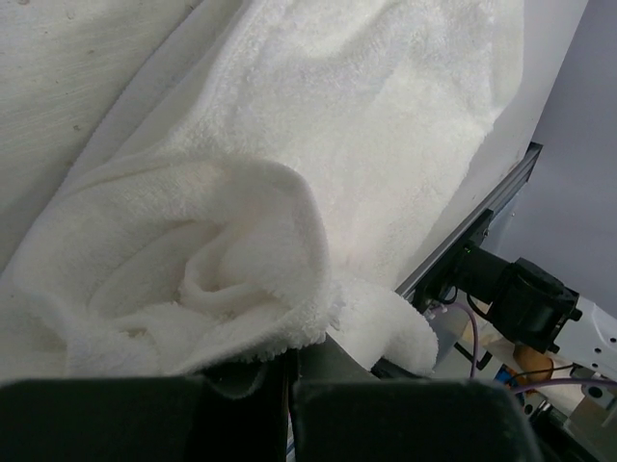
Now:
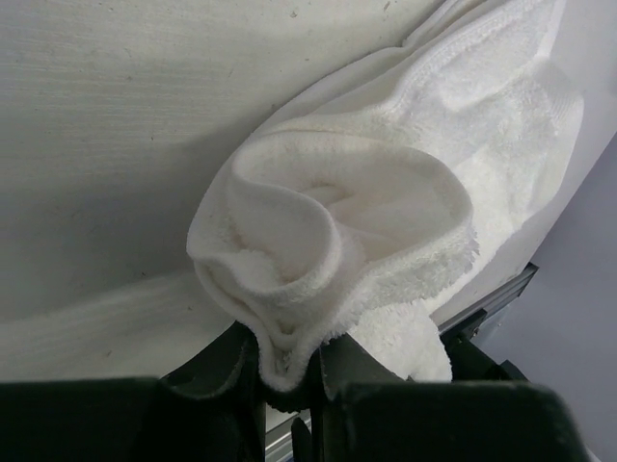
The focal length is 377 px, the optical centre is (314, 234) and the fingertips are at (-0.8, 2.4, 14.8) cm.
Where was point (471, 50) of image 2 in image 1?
out of view
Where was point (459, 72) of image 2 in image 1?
[316, 6]
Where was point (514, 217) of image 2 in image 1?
[480, 119]
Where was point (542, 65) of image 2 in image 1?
out of view
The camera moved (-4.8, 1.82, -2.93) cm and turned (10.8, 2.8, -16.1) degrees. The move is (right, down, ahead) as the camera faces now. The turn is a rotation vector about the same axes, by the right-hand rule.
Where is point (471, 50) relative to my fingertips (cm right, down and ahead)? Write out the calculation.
In image 1: out of view, so can't triangulate
Depth ≈ 16.0 cm
Right of the camera ≈ 6.8 cm
Down from the camera ≈ -7.9 cm
From the fingertips = (right, down, depth) - fingertips = (6.8, -7.9, 16.0) - (-0.8, 2.4, 14.8) = (7.6, -10.3, 1.2) cm
Between the fingers? no
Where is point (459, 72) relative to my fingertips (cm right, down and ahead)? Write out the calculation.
In image 1: (316, 6)
Lens distortion: small
With the camera's turn undone = (316, 6) rotated by (-10.8, -2.8, 16.1) degrees = (347, 100)
Parallax in x = 347 - 459 = -112 px
Pixels from centre = 347 - 314 = 33 px
Depth = (focal length × move right - pixels from centre × move ahead) / parallax = (377 × (-4.8) - 33 × (-2.93)) / (-112) = (-1809.6 - (-96.69)) / (-112) = -1712.91 / (-112) = 15.3 cm
Right of the camera = (x - centre x) × depth / focal length = (459 - 314) × 15.3 / 377 = 5.9 cm
Down from the camera = (y - centre y) × depth / focal length = (72 - 234) × 15.3 / 377 = -6.6 cm
From the fingertips = (right, down, depth) - fingertips = (5.9, -6.6, 15.3) - (-0.8, 2.4, 14.8) = (6.7, -9.0, 0.5) cm
Between the fingers? no
